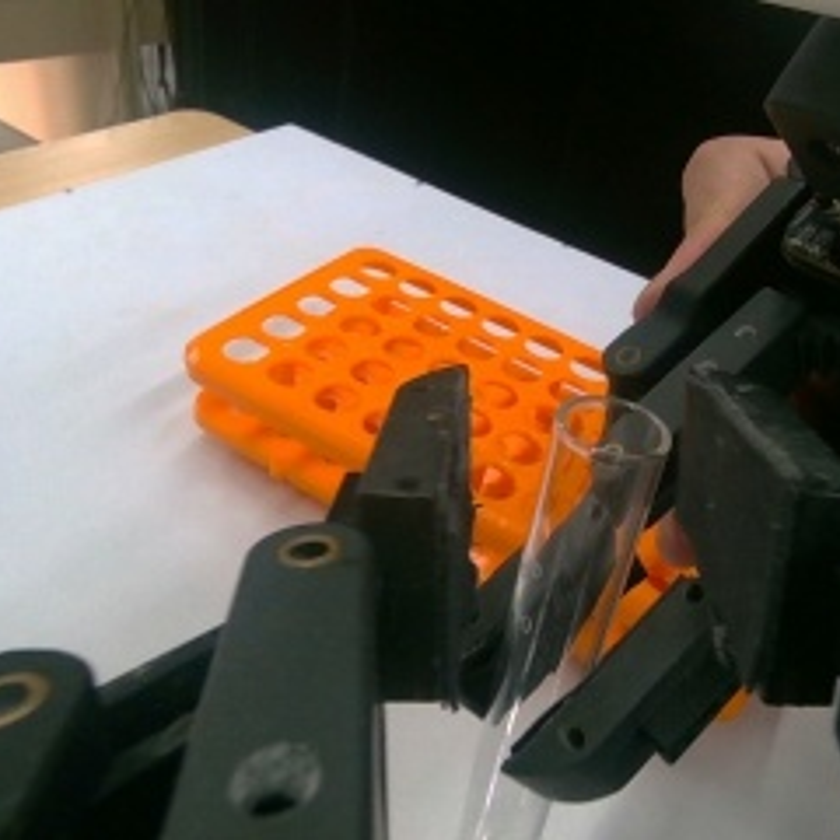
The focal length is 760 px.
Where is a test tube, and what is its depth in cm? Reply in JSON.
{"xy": [610, 439], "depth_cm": 9.1}
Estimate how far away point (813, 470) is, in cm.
7.4
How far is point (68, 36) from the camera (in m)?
1.53
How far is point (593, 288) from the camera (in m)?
0.48
